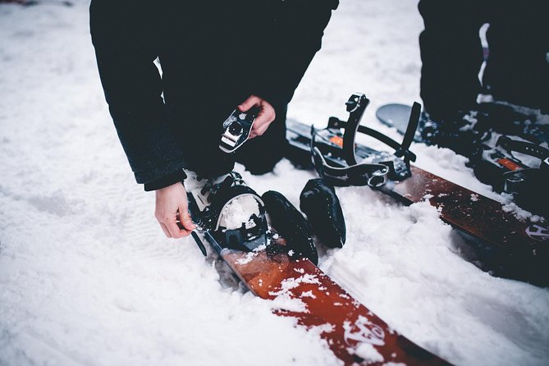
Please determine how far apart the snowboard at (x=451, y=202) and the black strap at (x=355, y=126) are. Approximately 33.4 cm.
